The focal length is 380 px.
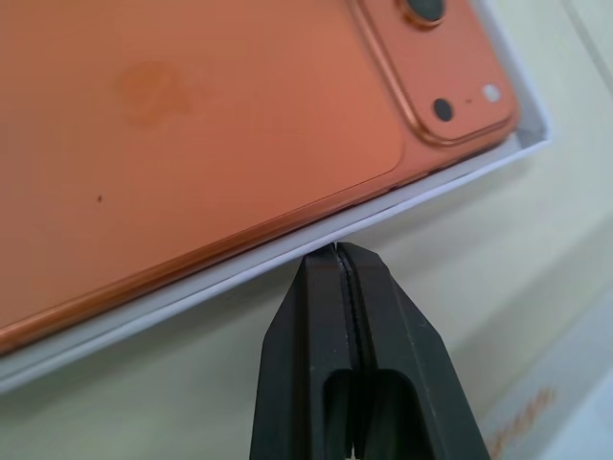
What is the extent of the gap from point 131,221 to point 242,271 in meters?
0.025

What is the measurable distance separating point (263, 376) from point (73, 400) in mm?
58

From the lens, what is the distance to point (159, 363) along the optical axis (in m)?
0.094

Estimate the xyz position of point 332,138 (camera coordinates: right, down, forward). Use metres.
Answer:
(0.008, -0.022, 0.091)

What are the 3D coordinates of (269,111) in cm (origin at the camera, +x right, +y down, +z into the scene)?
(-0.7, -2.8, 8.8)

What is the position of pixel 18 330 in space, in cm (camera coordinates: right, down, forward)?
(-5.2, 1.8, 6.8)

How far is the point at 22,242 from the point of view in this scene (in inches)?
2.81

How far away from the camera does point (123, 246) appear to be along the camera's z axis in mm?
75

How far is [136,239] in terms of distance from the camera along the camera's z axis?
7.6cm

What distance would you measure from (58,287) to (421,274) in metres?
0.103

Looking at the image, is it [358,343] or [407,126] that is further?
[407,126]

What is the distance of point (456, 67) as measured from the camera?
0.350 feet

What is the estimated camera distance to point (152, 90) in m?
0.083

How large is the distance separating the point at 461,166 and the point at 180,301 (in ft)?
0.281

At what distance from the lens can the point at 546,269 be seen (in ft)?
0.482

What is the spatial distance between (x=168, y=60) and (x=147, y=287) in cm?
5.0

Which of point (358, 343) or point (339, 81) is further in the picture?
point (339, 81)

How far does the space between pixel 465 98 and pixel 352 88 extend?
0.112 feet

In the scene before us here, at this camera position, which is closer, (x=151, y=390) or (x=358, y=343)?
(x=358, y=343)

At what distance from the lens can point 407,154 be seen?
9.9 centimetres

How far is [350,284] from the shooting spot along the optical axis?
2.94 inches
